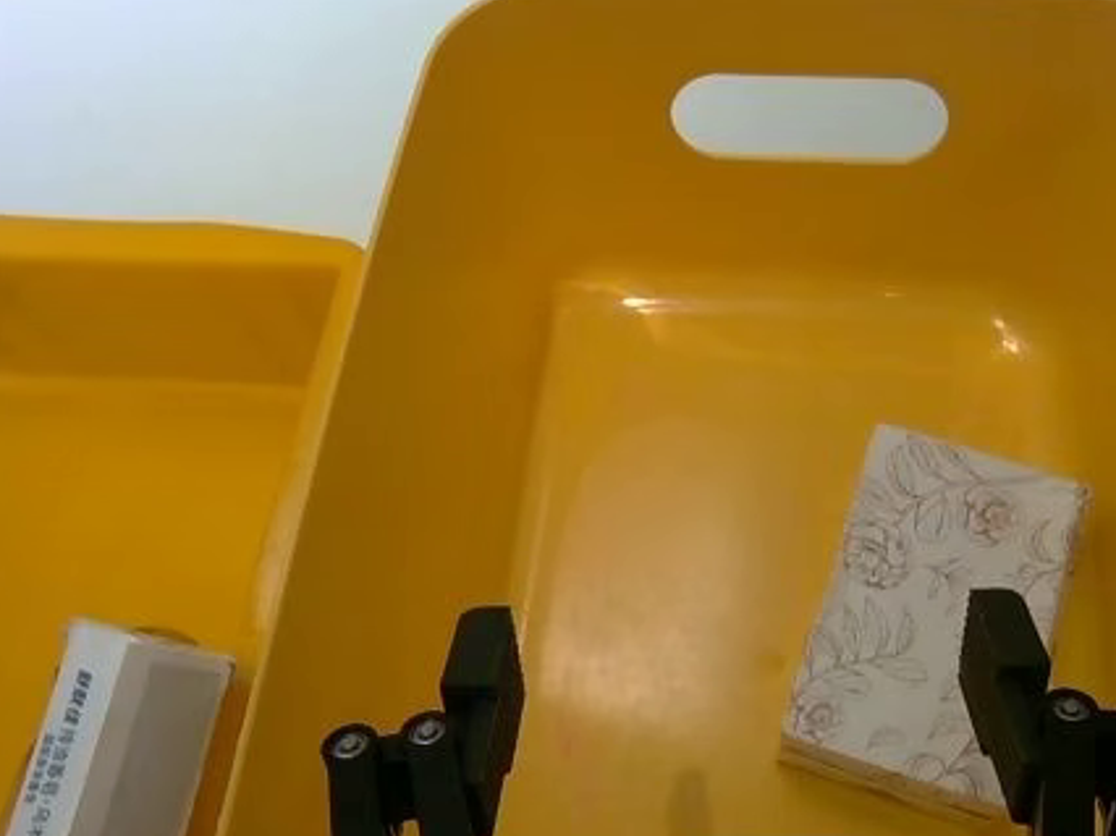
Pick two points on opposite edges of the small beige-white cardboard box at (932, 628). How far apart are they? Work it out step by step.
Physical size ≈ 10.2 cm
Opposite edges: (887, 790), (983, 452)
Size in pixels = √((983 - 887)² + (790 - 452)²) = 351 px
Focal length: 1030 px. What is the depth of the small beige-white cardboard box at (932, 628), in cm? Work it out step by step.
Depth = focal length × physical size / size in pixels = 1030 × 10.2 / 351 = 29.9 cm
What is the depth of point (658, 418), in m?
0.343
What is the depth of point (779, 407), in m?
0.344
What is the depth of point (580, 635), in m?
0.315
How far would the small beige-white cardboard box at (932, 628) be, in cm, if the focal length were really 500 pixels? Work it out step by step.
Depth = focal length × physical size / size in pixels = 500 × 10.2 / 351 = 14.5 cm
